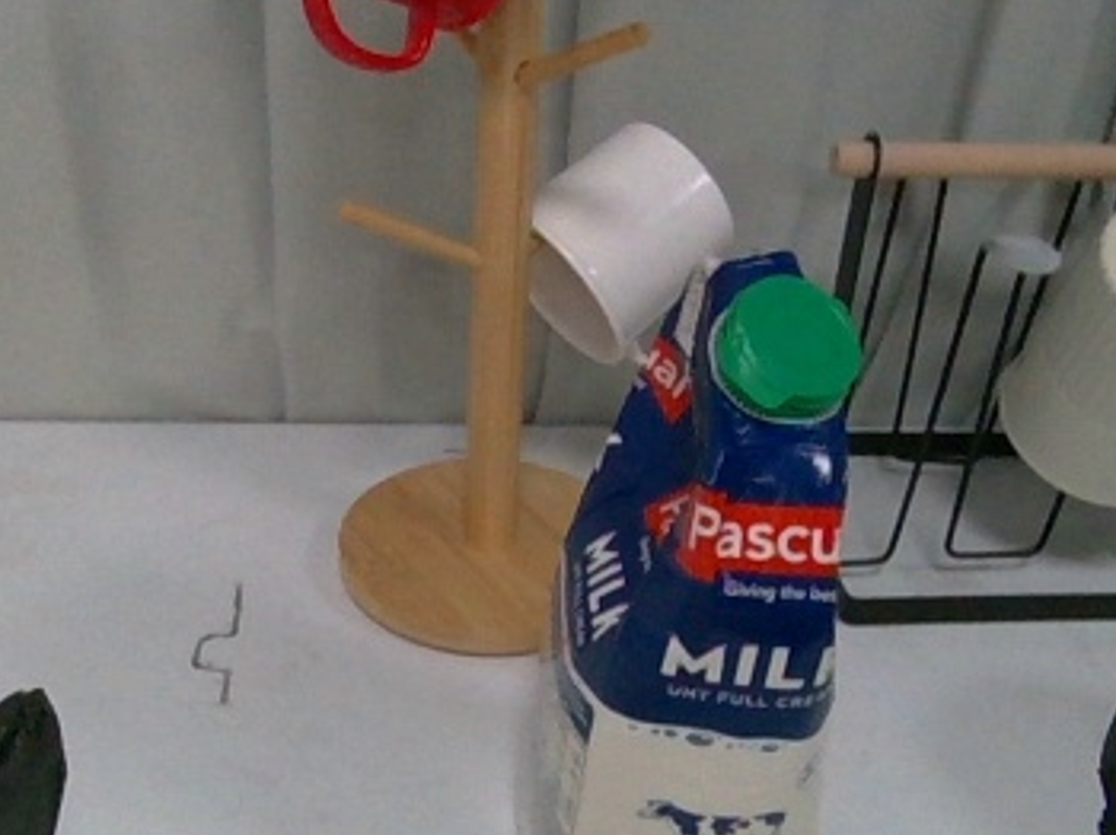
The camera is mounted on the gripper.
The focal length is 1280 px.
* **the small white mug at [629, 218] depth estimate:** 46.6 centimetres
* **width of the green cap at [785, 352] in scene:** 3.0 centimetres
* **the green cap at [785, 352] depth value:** 27.2 centimetres
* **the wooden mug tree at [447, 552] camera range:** 52.6 centimetres
